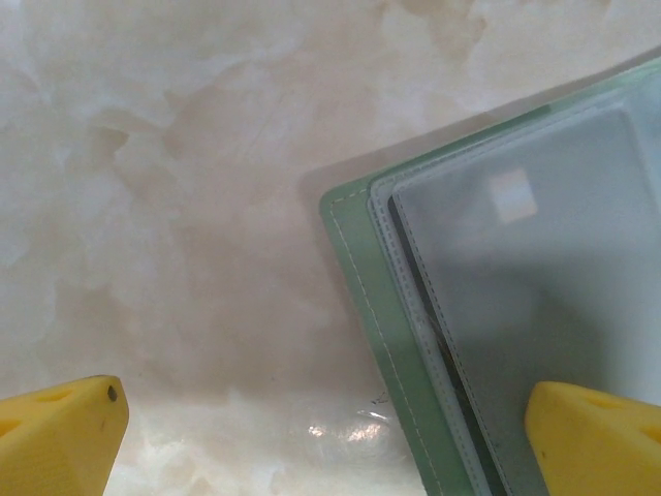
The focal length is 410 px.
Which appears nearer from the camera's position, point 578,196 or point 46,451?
point 46,451

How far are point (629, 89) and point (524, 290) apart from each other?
5.2 centimetres

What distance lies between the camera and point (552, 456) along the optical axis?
85 mm

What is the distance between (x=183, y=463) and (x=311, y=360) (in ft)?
0.18

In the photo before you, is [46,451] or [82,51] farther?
[82,51]

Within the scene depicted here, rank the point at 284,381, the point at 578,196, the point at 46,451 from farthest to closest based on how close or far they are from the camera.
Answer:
the point at 284,381 → the point at 578,196 → the point at 46,451

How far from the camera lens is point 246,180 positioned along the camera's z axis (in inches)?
4.47

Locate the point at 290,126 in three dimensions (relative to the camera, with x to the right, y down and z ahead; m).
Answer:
(-0.009, -0.034, 0.110)

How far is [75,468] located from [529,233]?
0.355 feet

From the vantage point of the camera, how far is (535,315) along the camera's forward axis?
0.10 m

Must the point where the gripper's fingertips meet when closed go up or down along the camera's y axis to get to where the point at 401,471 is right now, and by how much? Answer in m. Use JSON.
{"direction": "down", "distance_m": 0.026}

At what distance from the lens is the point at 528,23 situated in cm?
9.7

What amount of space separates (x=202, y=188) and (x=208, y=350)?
4.7 centimetres

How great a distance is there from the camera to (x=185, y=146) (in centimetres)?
11.7

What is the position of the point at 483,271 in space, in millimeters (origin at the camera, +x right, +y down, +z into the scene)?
(39, 5, 98)

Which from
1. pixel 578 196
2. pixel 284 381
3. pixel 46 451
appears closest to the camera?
pixel 46 451

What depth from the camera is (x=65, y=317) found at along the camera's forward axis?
129mm

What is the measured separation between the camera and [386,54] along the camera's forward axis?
0.10 metres

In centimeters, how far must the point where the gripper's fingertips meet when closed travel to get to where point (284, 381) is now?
2.5

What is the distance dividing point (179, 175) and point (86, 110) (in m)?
0.04

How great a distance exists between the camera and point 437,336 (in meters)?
0.10

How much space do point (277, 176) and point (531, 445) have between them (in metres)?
0.10

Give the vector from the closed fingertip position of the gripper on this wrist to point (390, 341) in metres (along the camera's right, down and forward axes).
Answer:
(0.017, -0.011, 0.011)

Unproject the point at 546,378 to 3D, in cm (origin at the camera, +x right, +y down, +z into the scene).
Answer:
(5.4, 3.1, 9.7)

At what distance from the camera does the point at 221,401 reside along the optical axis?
119 mm

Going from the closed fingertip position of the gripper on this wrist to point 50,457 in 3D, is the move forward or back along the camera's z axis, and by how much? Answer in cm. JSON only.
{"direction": "back", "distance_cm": 2.4}
